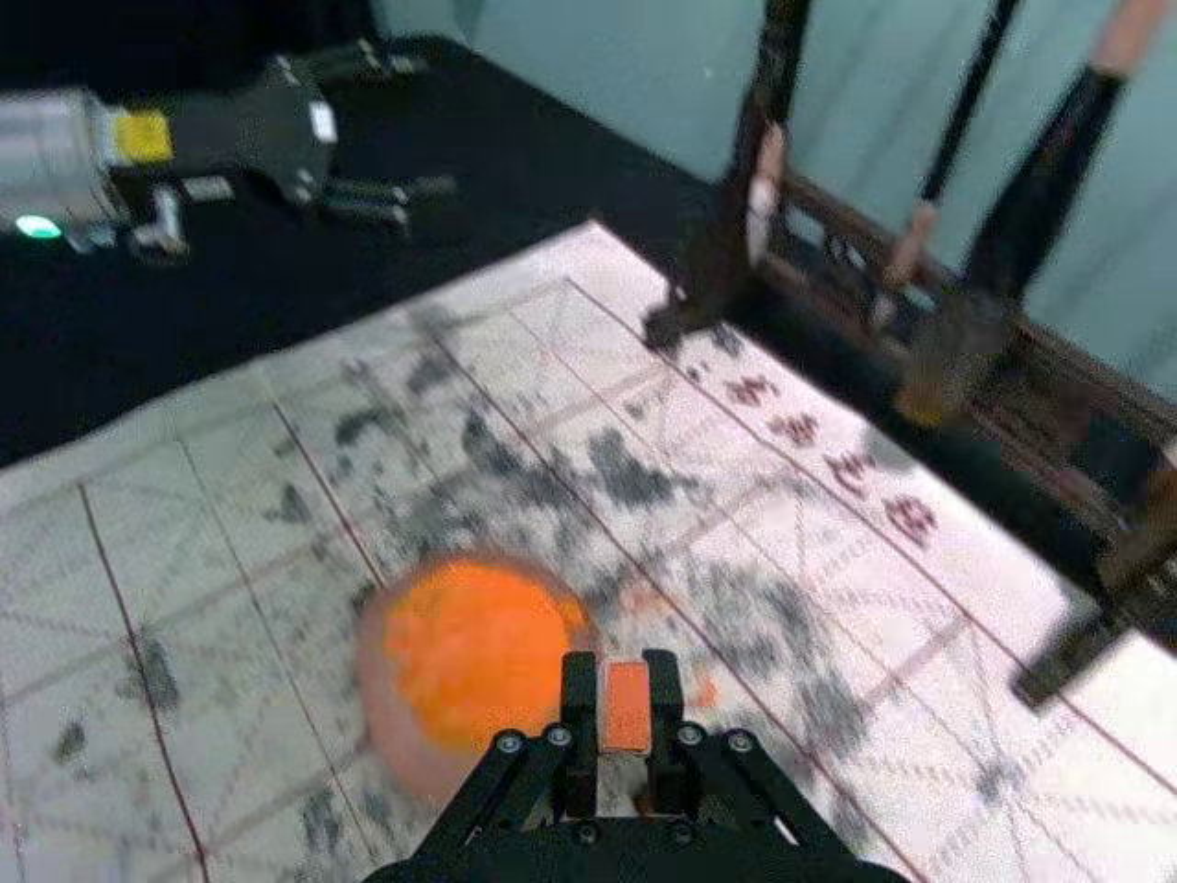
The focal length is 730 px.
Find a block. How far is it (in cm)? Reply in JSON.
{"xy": [626, 707], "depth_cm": 15.0}
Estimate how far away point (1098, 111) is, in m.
0.208
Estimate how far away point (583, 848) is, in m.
0.105
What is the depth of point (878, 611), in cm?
30.6
